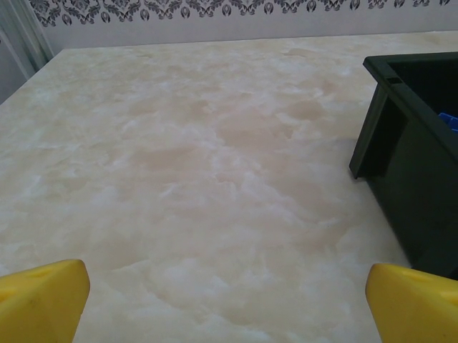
Q1. Should the jaws be shifted right to match up with the black bin at <408, 164>? Return a boolean.
A1. True

Q2. Camera distance of the black bin at <408, 164> in centimetres? Leave out the unit.
A2. 16

